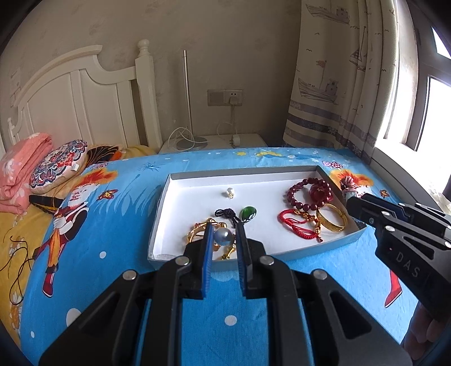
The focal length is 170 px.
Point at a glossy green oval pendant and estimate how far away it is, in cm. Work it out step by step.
Location: (248, 213)
Opposite edges: (239, 219), (255, 208)
Size in the image = sqrt((255 - 239)**2 + (219 - 208)**2) = 19 px
Real size ~ 2.9 cm
Distance = focal length * real size / size in the image = 170 * 2.9 / 19 = 25.9 cm
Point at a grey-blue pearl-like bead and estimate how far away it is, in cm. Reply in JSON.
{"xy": [223, 237], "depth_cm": 11.5}
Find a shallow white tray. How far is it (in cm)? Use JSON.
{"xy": [197, 183], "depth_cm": 31.1}
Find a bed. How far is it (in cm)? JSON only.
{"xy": [135, 180], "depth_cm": 32.7}
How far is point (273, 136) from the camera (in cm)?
96.1
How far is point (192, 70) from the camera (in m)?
0.712
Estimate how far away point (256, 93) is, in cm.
81.1
